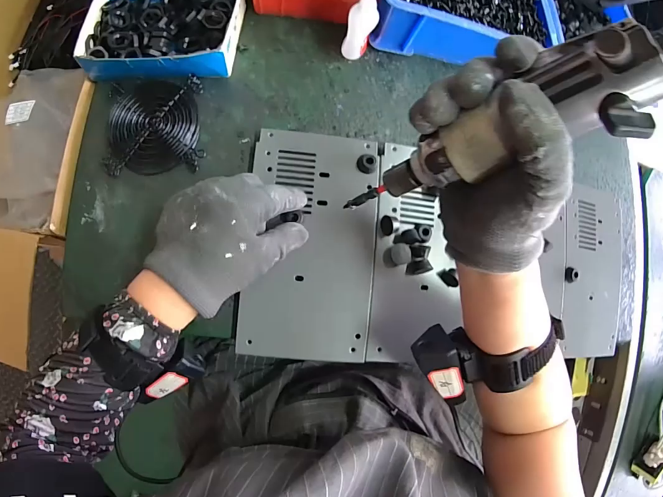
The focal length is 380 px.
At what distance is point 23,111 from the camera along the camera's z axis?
1.116 feet

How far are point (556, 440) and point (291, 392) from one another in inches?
10.77

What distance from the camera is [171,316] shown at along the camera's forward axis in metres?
0.250

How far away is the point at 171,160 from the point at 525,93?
298 millimetres

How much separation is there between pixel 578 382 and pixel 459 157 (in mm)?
498

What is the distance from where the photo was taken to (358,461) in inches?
8.40

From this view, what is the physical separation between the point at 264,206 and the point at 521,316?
0.192 meters

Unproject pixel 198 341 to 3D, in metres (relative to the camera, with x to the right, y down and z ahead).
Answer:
(-0.171, 0.121, 0.467)

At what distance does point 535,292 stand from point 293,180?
0.719 ft

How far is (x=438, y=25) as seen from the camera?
0.312 meters

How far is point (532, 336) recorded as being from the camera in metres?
0.234

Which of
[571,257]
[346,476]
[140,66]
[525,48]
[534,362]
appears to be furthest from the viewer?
[571,257]

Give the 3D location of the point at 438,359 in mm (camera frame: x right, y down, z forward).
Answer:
(79, 79, 262)

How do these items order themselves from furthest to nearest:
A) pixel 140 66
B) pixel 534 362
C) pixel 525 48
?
pixel 140 66 → pixel 534 362 → pixel 525 48

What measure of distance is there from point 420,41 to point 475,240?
255 mm

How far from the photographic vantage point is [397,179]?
234 mm

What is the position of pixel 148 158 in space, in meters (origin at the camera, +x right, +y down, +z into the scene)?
(-0.167, -0.085, 0.318)

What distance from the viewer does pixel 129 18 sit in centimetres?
31.1

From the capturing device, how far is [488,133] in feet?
0.549

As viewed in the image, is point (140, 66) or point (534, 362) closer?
point (534, 362)

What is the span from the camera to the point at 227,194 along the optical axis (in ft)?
0.844

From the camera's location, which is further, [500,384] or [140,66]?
[140,66]

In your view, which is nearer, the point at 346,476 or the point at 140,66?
the point at 346,476
